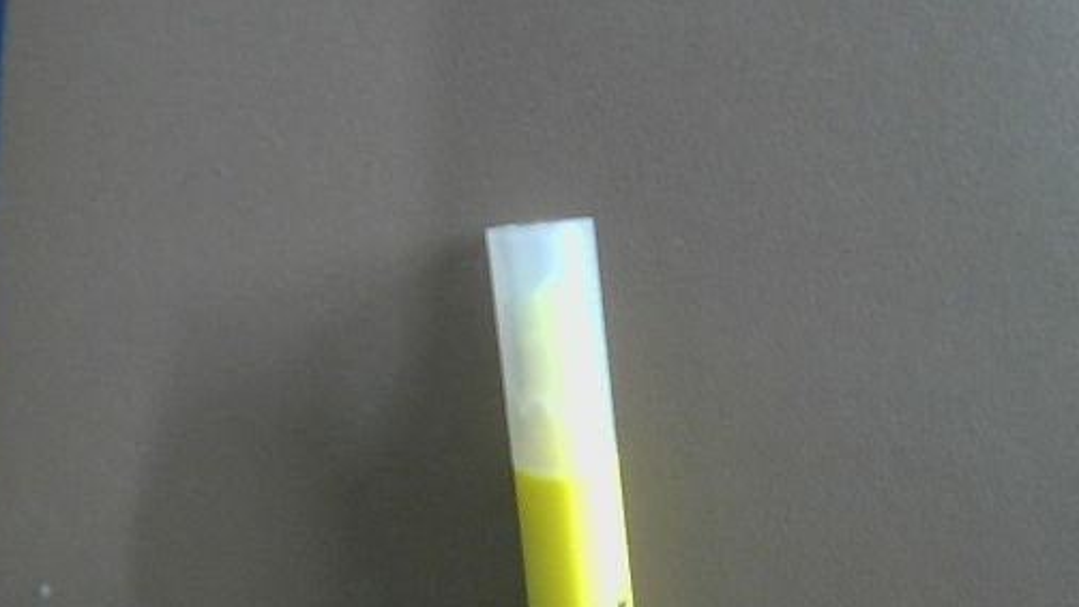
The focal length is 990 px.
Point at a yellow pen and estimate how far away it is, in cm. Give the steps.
Position in the image: (545, 282)
Endpoints: (521, 510), (621, 499)
Apparent size = sqrt((621 - 521)**2 + (510 - 499)**2) = 101 px
Real size ~ 1.5 cm
Distance from the camera = focal length * real size / apparent size = 990 * 1.5 / 101 = 14.7 cm
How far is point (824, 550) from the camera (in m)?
0.156
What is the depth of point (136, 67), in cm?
14.8
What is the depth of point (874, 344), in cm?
15.4
